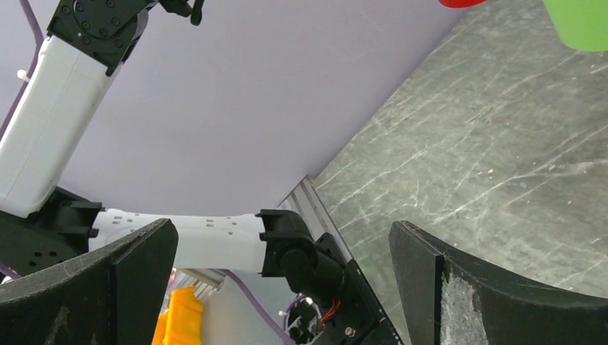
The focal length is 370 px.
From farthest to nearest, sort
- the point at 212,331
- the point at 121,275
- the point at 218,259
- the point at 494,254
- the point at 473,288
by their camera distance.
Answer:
1. the point at 212,331
2. the point at 218,259
3. the point at 494,254
4. the point at 121,275
5. the point at 473,288

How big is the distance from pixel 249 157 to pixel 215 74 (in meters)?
0.17

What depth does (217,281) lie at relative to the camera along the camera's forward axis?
2.631 ft

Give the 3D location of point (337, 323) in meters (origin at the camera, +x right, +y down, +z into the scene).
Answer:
(0.044, 0.199, 0.485)

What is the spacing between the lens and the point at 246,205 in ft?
2.56

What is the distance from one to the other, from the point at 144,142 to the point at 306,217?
330 millimetres

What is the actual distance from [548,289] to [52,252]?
0.40 metres

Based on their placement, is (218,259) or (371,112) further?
(371,112)

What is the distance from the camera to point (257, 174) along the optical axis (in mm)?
757

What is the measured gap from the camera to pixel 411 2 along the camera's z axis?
68.4 centimetres

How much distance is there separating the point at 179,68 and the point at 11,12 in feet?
0.82

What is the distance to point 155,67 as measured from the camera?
2.060 ft

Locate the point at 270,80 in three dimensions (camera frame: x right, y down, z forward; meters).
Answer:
(-0.061, -0.168, 0.683)

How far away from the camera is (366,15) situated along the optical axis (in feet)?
2.21

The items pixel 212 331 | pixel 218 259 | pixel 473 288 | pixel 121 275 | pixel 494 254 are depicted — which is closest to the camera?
pixel 473 288

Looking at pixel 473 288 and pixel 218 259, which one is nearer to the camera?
pixel 473 288

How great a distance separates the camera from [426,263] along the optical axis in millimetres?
108

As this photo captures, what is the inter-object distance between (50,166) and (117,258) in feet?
0.99

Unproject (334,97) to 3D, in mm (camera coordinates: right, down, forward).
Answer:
(59, -145, 725)

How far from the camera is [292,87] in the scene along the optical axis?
0.70 metres

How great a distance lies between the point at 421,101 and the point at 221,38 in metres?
0.36

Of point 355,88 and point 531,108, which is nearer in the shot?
point 531,108

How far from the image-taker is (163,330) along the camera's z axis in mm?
761
